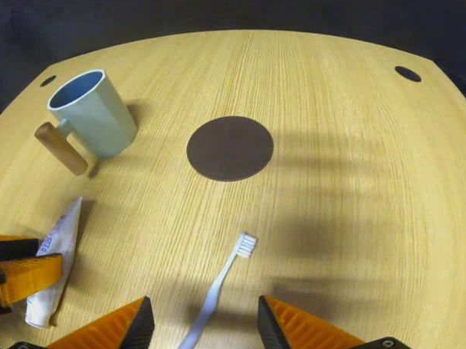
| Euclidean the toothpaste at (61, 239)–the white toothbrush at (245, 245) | 16.3 centimetres |
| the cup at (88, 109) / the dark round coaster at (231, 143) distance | 14.0 centimetres |
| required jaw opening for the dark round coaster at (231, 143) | 8.2 centimetres |
